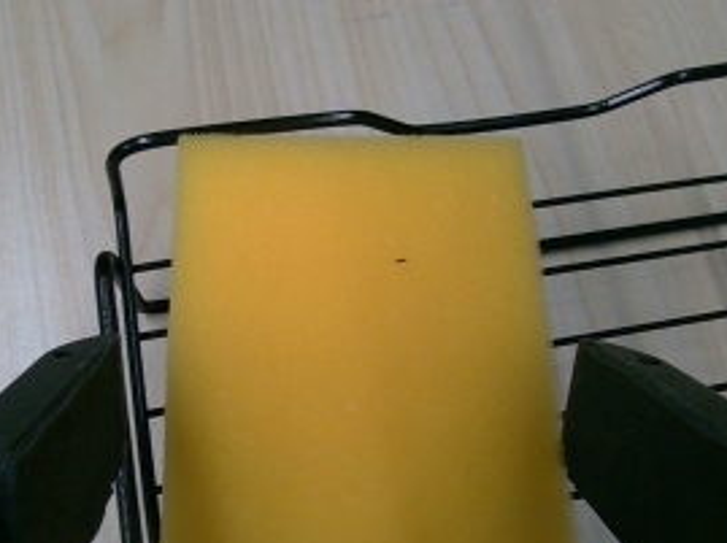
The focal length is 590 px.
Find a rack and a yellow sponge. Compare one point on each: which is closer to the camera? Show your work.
Rack: pixel (693, 239), depth: about 18.8 cm
Yellow sponge: pixel (368, 520), depth: about 9.8 cm
Comparison: 9.8 < 18.8
Answer: yellow sponge
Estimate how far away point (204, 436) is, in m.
0.102
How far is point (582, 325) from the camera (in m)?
0.178
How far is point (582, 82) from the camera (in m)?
0.203
